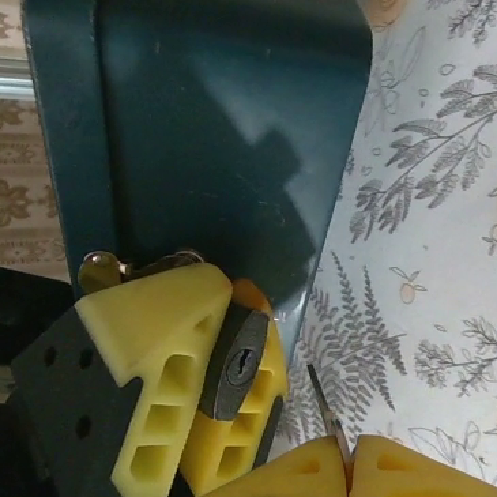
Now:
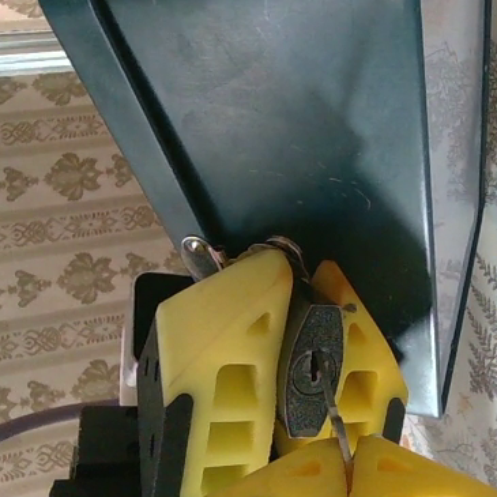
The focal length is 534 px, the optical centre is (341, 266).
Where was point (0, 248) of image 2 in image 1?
out of view
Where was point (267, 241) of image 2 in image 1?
moved
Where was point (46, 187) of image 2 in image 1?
out of view
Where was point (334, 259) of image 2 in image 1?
moved
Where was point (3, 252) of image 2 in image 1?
out of view
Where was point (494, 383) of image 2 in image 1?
[293, 426]
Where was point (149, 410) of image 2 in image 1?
moved
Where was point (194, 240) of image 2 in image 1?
moved
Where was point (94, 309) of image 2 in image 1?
out of view
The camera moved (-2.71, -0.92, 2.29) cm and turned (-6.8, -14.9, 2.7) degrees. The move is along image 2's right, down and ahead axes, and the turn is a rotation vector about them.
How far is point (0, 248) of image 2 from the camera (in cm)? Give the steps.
Match in image 1: out of view, so can't triangulate
Depth ≈ 67.4 cm
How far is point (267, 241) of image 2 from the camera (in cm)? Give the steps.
Match in image 1: it moved, so can't triangulate
Depth ≈ 14.1 cm
